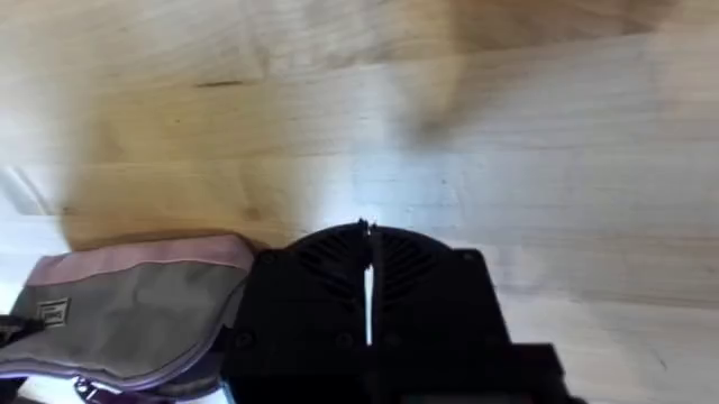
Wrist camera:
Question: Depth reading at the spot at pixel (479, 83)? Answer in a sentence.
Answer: The range from the camera to the spot at pixel (479, 83) is 18.0 cm.

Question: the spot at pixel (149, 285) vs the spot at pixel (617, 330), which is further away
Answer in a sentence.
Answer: For the spot at pixel (149, 285) versus the spot at pixel (617, 330), the deeper object is the spot at pixel (149, 285).

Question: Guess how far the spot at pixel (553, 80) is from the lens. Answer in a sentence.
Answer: The depth of the spot at pixel (553, 80) is 17.1 cm.

